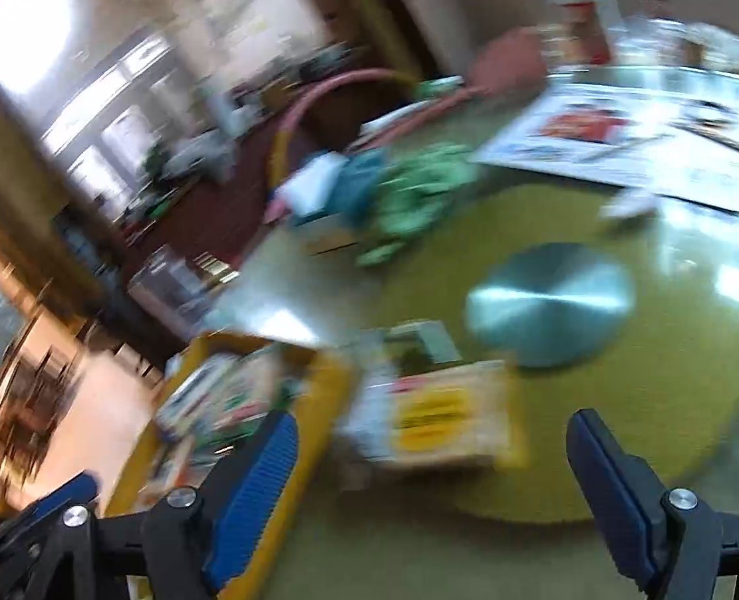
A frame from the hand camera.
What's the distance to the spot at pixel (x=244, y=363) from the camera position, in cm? ~36.0 centimeters
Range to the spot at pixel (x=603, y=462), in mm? ~78 millimeters
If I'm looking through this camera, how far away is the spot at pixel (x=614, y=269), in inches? ~10.5 inches
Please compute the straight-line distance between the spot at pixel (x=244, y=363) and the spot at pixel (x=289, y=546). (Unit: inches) ~6.5 inches
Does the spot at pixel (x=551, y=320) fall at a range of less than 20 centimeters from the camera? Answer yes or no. no
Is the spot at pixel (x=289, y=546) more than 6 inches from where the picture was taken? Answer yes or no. yes
